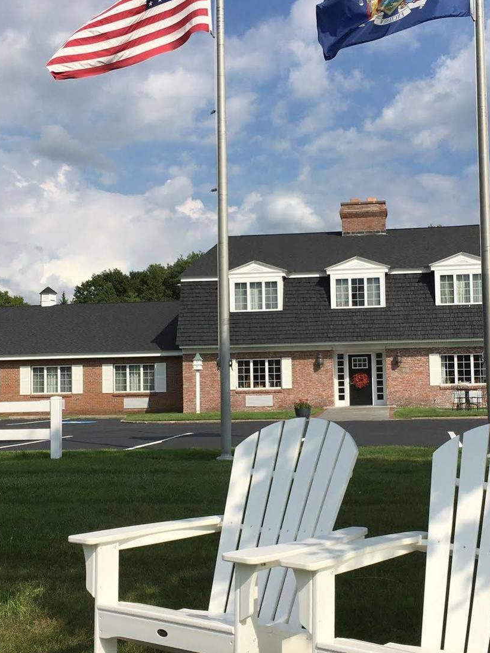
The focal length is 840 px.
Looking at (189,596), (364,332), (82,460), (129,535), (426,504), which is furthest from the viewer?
(364,332)

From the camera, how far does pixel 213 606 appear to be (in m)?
4.02

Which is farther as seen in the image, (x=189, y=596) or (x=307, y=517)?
(x=189, y=596)

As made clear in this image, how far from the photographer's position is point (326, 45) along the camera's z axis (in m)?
11.8

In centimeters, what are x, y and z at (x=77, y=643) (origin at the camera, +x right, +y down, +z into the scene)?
(-87, 164, 436)

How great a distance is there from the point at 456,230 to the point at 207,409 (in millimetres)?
12212

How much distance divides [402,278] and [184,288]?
819 centimetres

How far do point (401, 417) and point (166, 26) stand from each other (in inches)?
626

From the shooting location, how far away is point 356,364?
1227 inches

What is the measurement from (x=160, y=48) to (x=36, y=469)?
6.40 metres

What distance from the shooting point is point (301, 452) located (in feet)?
13.4

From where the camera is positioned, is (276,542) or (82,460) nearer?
(276,542)

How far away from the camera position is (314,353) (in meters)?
30.8

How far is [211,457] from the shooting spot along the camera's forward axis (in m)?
13.4

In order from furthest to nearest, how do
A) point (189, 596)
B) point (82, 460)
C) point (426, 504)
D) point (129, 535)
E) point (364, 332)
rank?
point (364, 332), point (82, 460), point (426, 504), point (189, 596), point (129, 535)

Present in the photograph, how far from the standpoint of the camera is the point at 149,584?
5393 mm

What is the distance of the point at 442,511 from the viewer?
3535 mm

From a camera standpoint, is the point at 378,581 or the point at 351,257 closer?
the point at 378,581

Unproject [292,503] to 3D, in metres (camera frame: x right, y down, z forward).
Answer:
(0.22, 0.84, 3.98)

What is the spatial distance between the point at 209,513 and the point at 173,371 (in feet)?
84.4

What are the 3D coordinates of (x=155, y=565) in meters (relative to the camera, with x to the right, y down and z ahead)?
(-0.62, 1.67, 5.88)

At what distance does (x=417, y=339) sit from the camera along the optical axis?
29.9 m

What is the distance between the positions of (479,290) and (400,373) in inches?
165
